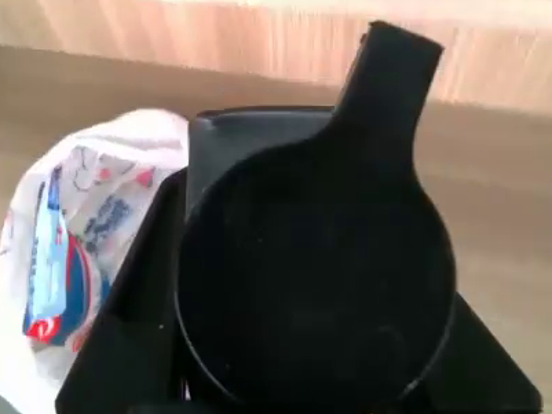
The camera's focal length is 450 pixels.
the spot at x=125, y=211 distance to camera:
493 millimeters
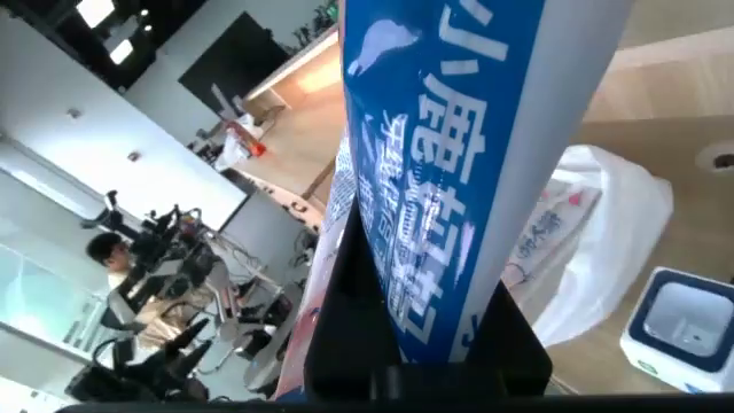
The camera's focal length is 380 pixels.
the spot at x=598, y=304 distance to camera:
492 millimeters
